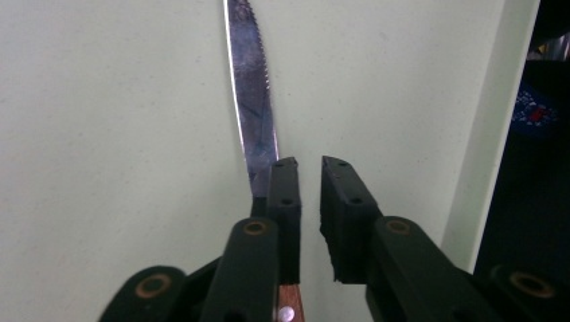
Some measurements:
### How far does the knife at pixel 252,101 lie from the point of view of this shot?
12.9 centimetres.

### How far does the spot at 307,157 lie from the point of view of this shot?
13.3 centimetres.

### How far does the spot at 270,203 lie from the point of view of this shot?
7.6 centimetres.

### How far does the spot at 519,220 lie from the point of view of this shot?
15.8 centimetres.

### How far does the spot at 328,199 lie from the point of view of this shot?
9.1 centimetres.

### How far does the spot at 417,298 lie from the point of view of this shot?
5.0 centimetres.

